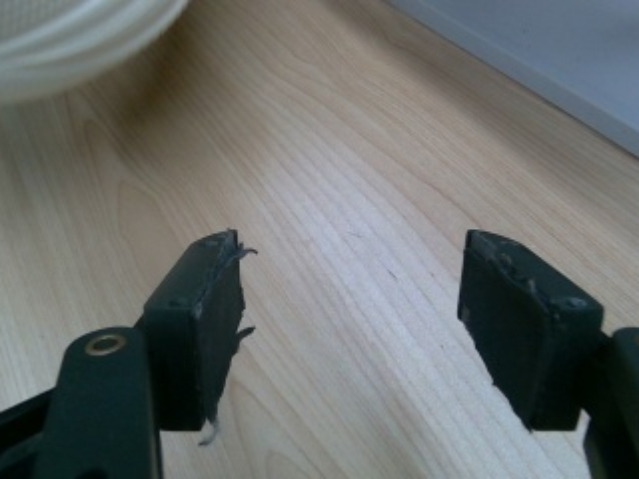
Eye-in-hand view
What is the distance between the camera and pixel (x=4, y=38)?
Approx. 17.5 centimetres.

Pixel (x=566, y=192) — depth?
Approx. 20.0 centimetres.

I'd like the distance from the camera to pixel (x=404, y=78).
Approx. 24.7 centimetres.

From the camera's point of view, is pixel (x=2, y=182) or pixel (x=440, y=220) farther away?
Pixel (x=2, y=182).

Pixel (x=568, y=224) — depth?
Approx. 19.2 centimetres.

From the viewpoint of this shot, is pixel (x=262, y=272) under 10 centimetres away? Yes or no?
No.

